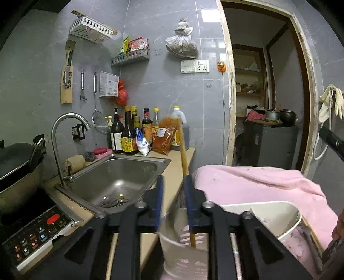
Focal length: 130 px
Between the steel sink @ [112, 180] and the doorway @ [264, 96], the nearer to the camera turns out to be the steel sink.
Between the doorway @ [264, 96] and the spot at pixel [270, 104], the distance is 146 millimeters.
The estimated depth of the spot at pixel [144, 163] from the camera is 618 millimeters.
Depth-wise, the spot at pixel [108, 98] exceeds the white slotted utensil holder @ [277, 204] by 622 millimeters.
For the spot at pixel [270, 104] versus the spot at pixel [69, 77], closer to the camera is the spot at pixel [69, 77].
